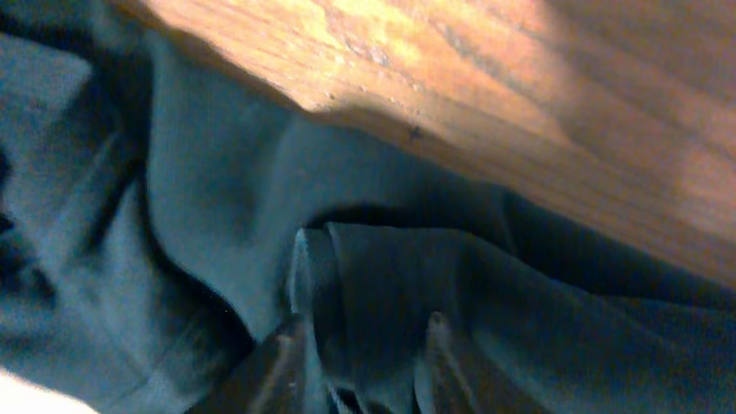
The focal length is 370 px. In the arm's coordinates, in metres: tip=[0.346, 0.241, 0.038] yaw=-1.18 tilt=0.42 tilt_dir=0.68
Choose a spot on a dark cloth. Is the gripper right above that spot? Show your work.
Dark cloth: pixel (213, 216)
Going straight down, the gripper lands at: (364, 340)
Gap right in the picture ≈ -0.051 m
Gap up in the picture ≈ 0.029 m
Picture right, in the arm's axes = (cos(yaw), sin(yaw)) = (cos(-1.18), sin(-1.18)) = (0.381, -0.925)
Picture up, in the arm's axes = (-sin(yaw), cos(yaw)) = (0.925, 0.381)
Move = gap right × picture right + gap up × picture up = -0.051 × (0.381, -0.925) + 0.029 × (0.925, 0.381) = (0.007, 0.058) m
Goal = tip + move = (0.346, 0.241) + (0.007, 0.058) = (0.353, 0.299) m
Distance to move = √(0.007² + 0.058²) = 0.058 m
Lined up (within 0.02 m)? 0.058 ≥ 0.02, so no
